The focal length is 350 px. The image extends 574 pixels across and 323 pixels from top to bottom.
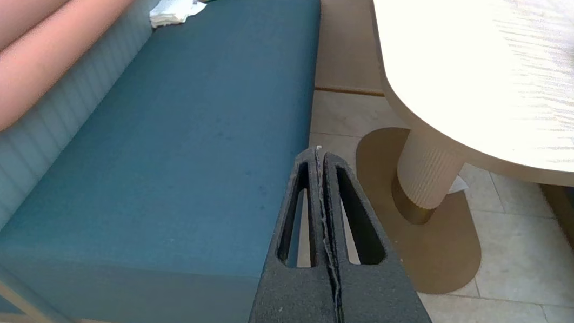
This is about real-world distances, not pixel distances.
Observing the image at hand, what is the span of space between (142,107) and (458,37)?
27.77 inches

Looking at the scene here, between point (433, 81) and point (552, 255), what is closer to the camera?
point (433, 81)

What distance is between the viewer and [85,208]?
661 millimetres

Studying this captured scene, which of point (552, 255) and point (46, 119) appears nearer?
point (46, 119)

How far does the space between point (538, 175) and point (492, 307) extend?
38.25 inches

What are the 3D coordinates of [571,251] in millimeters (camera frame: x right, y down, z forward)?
(1012, 320, 1249)

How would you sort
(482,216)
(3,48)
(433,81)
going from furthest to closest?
1. (482,216)
2. (3,48)
3. (433,81)

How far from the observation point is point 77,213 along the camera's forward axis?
65.1 cm

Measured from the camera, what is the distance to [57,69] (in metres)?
0.660

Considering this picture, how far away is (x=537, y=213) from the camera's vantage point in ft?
4.456

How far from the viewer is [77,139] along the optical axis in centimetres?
79.4

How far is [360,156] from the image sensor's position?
152.4 cm

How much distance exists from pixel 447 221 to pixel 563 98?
95.4cm

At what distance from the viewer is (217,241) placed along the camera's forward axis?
618 millimetres

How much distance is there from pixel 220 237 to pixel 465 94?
43.9cm

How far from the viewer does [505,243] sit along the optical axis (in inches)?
49.71

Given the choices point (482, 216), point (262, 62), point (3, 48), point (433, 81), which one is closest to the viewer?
point (433, 81)

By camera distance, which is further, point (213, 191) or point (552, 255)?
point (552, 255)

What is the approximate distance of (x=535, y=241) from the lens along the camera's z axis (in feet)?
4.178

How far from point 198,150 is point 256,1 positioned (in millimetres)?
824

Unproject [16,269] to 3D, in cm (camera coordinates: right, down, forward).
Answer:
(-49.8, 19.8, 64.2)

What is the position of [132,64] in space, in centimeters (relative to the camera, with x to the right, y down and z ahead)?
(-44.2, -27.8, 102.3)

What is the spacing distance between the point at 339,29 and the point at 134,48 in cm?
95.2
